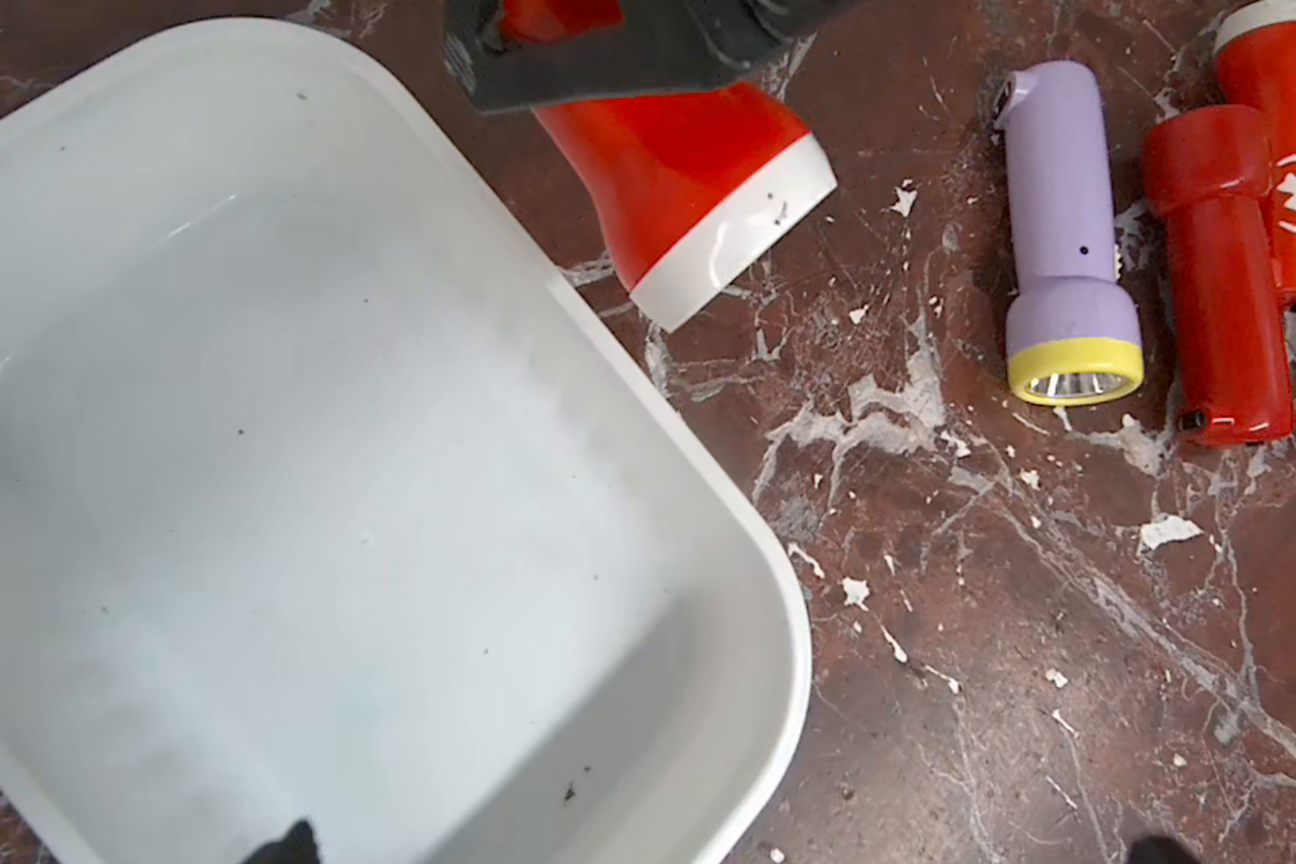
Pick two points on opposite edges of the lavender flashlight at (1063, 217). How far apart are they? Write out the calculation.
Real size ≈ 12.4 cm
Endpoints: (1052, 62), (1078, 405)
Size in the image = √((1078 - 1052)² + (405 - 62)²) = 344 px
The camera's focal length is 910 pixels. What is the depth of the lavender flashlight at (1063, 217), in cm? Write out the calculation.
Depth = focal length × real size / size in the image = 910 × 12.4 / 344 = 32.8 cm
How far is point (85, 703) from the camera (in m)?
0.24
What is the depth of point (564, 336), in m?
0.26
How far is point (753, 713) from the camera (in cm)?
25.6
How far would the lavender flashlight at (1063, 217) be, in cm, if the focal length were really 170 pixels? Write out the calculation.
Depth = focal length × real size / size in the image = 170 × 12.4 / 344 = 6.1 cm
